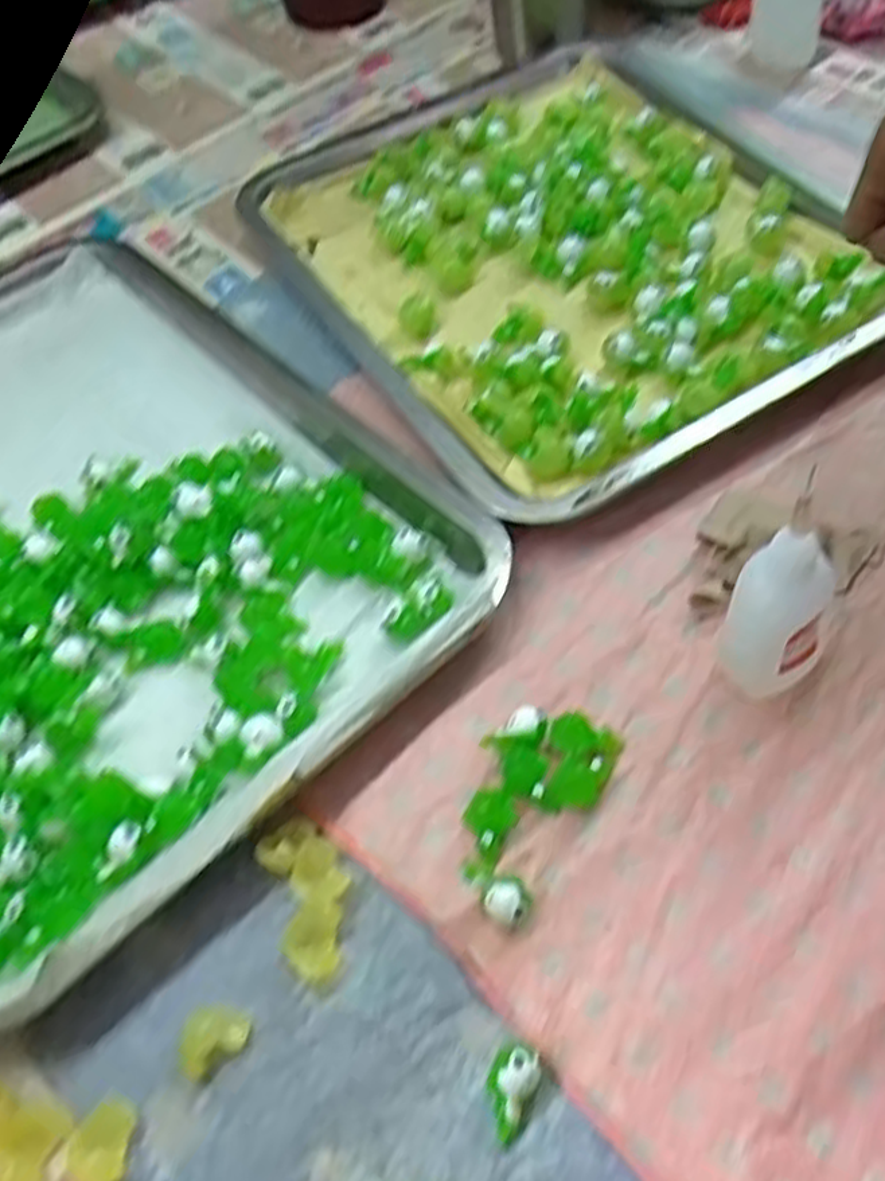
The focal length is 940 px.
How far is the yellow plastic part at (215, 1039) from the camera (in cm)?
29.8
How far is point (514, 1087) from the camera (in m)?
0.28
